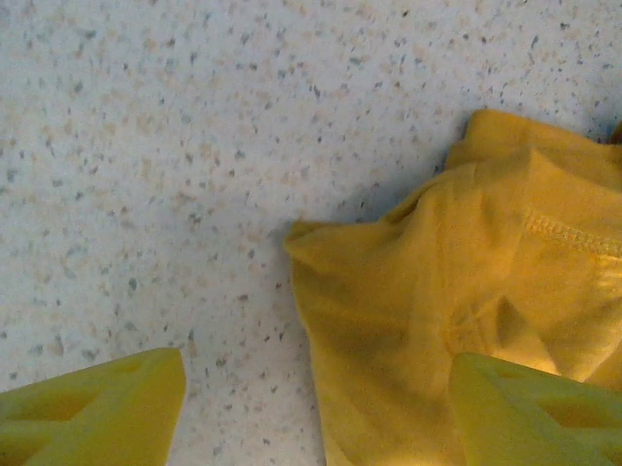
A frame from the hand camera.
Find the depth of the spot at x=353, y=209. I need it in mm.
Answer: Roughly 142 millimeters from the viewpoint.
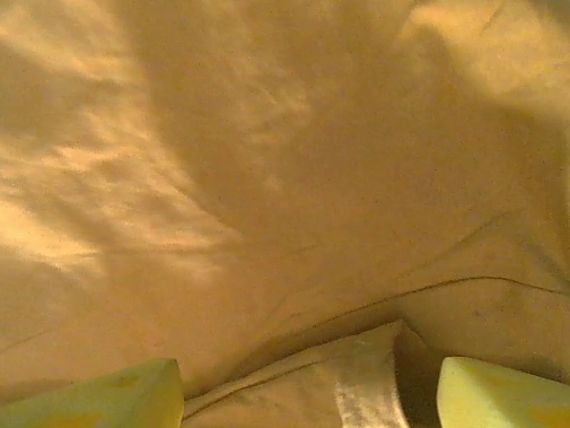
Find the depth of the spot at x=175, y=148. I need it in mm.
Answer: Roughly 184 millimeters from the viewpoint.
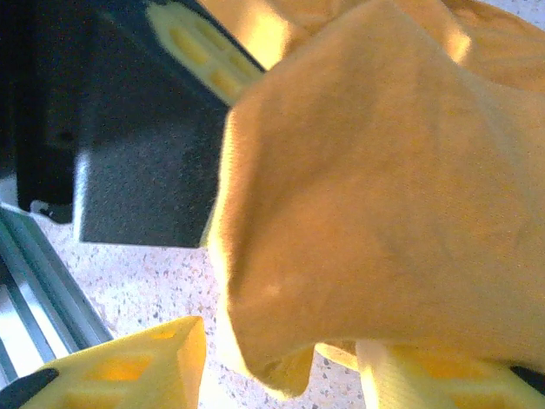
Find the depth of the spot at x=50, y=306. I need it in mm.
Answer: Roughly 266 millimeters from the viewpoint.
